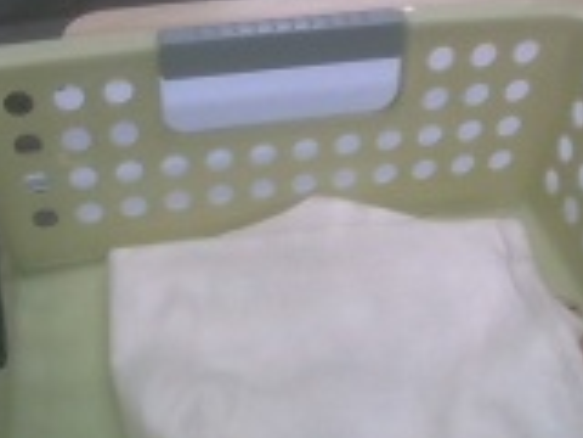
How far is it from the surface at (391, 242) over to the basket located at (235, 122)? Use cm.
6.7
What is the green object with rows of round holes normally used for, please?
Holding laundry or household items
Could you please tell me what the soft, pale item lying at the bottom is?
A piece of white fabric
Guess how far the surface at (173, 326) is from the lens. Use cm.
24.7
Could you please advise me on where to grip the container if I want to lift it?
By the grey-edged handle opening
